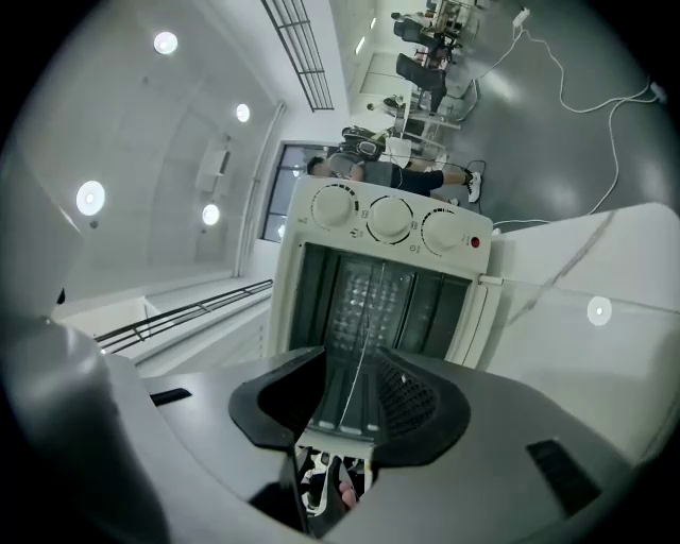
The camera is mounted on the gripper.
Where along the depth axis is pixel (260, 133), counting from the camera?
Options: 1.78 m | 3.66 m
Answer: 3.66 m
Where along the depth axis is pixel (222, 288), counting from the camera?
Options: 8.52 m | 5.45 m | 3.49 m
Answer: 3.49 m
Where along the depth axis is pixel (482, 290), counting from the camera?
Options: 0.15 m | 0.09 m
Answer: 0.15 m
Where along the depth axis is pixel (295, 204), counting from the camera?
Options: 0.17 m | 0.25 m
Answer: 0.17 m
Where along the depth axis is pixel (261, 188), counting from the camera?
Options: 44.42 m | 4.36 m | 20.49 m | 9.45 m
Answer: 4.36 m
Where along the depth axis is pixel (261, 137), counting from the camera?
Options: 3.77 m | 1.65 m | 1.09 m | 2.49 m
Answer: 3.77 m
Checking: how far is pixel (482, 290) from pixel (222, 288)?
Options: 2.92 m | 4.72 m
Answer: 4.72 m
